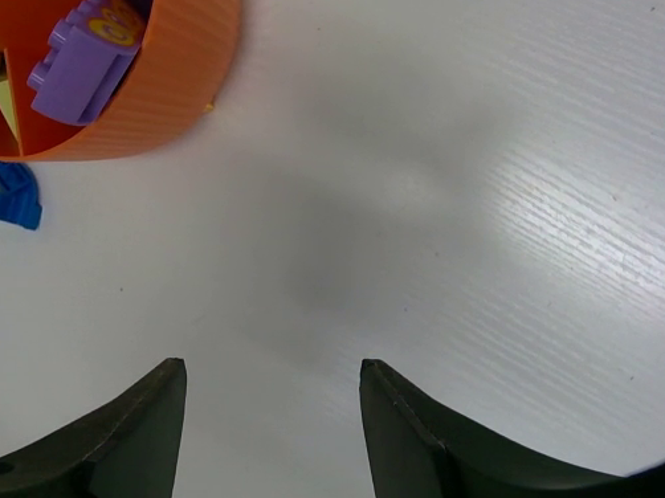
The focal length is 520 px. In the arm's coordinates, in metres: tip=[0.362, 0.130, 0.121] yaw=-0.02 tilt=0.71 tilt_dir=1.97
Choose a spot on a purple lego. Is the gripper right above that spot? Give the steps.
Purple lego: at (96, 43)
Where the gripper would land: (359, 282)
Gap right in the picture ≈ -0.063 m
Gap up in the picture ≈ 0.095 m
Picture right, in the arm's axes = (cos(yaw), sin(yaw)) = (cos(-0.02), sin(-0.02)) = (1.000, -0.020)
Picture up, in the arm's axes = (-sin(yaw), cos(yaw)) = (0.020, 1.000)
Move = gap right × picture right + gap up × picture up = -0.063 × (1.000, -0.020) + 0.095 × (0.020, 1.000) = (-0.061, 0.096) m
Goal = tip + move = (0.362, 0.130) + (-0.061, 0.096) = (0.301, 0.226) m
Distance to move = √((-0.061)² + 0.096²) = 0.114 m
Lined up (within 0.02 m)? 0.114 ≥ 0.02, so no
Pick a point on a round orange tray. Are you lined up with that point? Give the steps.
Round orange tray: at (4, 9)
Where the gripper would land: (359, 282)
Gap right in the picture ≈ -0.106 m
Gap up in the picture ≈ 0.111 m
Picture right, in the arm's axes = (cos(yaw), sin(yaw)) = (cos(-0.02), sin(-0.02)) = (1.000, -0.020)
Picture up, in the arm's axes = (-sin(yaw), cos(yaw)) = (0.020, 1.000)
Move = gap right × picture right + gap up × picture up = -0.106 × (1.000, -0.020) + 0.111 × (0.020, 1.000) = (-0.104, 0.113) m
Goal = tip + move = (0.362, 0.130) + (-0.104, 0.113) = (0.258, 0.243) m
Distance to move = √((-0.104)² + 0.113²) = 0.154 m
Lined up (within 0.02 m)? 0.154 ≥ 0.02, so no
